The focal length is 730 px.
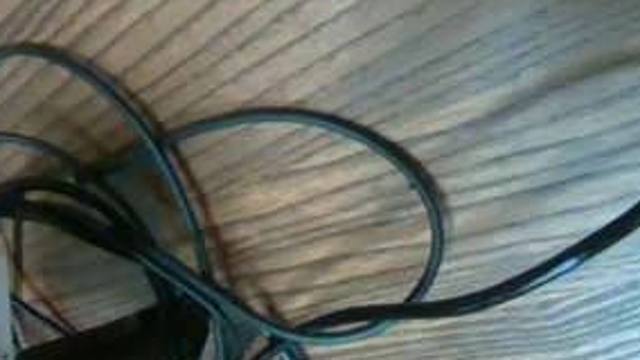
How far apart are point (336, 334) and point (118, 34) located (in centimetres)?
13.1

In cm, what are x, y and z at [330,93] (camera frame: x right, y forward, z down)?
(0.3, 23.1, -2.8)

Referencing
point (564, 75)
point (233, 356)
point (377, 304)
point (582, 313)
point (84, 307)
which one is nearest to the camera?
point (564, 75)

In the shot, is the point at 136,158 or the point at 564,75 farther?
the point at 136,158

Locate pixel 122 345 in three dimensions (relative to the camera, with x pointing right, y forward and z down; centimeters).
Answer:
(-6.7, 26.2, 5.6)

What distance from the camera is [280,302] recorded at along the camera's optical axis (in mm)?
281

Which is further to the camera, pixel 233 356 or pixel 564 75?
pixel 233 356

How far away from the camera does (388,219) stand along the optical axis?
9.65 inches

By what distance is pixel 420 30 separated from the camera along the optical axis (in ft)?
0.685

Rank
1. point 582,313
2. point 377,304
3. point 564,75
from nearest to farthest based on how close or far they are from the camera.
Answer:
point 564,75 → point 582,313 → point 377,304

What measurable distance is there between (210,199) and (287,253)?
34 millimetres

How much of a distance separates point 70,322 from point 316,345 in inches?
4.68

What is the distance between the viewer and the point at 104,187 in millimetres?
286

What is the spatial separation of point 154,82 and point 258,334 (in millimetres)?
104

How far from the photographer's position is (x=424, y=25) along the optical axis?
20.8 centimetres

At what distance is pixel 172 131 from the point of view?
26.2 centimetres

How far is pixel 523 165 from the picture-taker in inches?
8.54

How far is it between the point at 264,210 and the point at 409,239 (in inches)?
2.08

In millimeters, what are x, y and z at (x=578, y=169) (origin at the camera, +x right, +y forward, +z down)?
(76, 211, -3)

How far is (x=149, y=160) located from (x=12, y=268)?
10.4cm

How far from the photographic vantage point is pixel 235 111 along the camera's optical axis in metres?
0.248

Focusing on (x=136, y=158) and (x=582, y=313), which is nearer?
(x=582, y=313)

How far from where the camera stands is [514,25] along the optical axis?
0.649ft
